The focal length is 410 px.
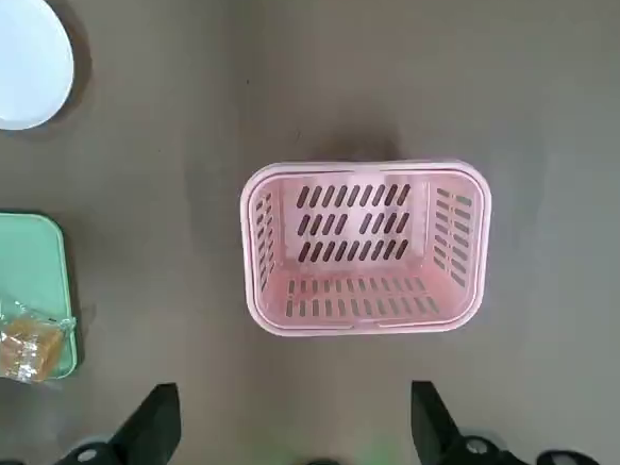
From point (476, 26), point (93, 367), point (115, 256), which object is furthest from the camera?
point (93, 367)

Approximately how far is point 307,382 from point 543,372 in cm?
39.1

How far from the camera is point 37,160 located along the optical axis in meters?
0.588

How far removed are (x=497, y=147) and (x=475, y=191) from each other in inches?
6.50

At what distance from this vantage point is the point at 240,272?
625 millimetres

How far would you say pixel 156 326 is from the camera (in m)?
0.648

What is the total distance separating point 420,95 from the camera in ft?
1.840

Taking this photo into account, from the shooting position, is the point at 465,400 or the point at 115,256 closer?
the point at 115,256

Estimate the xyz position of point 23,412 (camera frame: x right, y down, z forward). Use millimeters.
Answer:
(-477, 300, 689)

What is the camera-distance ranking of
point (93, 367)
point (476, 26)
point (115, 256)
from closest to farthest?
1. point (476, 26)
2. point (115, 256)
3. point (93, 367)

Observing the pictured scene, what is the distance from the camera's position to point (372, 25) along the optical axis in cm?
54.1

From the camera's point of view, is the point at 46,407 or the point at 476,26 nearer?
the point at 476,26

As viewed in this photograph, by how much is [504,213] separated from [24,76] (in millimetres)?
689

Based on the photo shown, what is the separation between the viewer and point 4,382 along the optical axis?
676mm

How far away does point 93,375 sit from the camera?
0.671 m

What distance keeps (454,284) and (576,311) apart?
0.888ft

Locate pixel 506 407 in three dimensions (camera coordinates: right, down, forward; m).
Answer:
(0.333, 0.295, 0.677)

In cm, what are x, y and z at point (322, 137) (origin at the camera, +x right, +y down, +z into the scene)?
(1.8, -13.2, 57.6)

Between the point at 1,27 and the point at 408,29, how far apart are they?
1.720ft

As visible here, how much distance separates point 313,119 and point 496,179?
276mm

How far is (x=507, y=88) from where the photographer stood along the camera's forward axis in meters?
0.557

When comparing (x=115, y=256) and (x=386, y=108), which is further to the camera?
(x=115, y=256)

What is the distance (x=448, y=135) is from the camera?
57.3 centimetres
